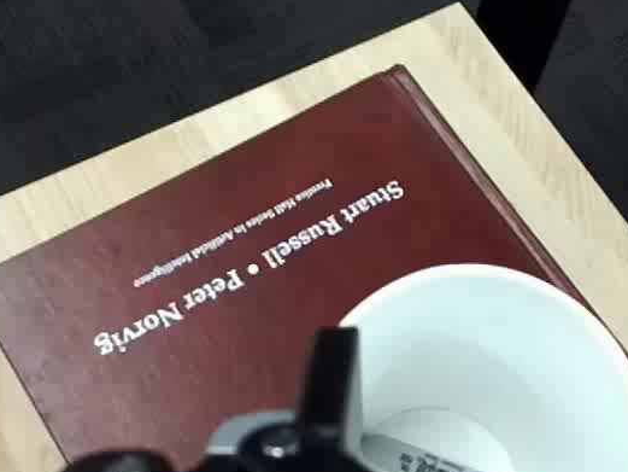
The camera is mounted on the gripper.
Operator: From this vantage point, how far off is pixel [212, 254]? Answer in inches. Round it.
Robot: 14 in.
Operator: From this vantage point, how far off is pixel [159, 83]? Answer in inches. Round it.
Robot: 57 in.
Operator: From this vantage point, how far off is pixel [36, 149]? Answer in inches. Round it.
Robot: 55 in.
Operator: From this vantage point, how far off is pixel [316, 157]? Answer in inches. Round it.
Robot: 15 in.
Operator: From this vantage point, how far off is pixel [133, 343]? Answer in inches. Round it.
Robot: 13 in.
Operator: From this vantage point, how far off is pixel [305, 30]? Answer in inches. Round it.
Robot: 59 in.
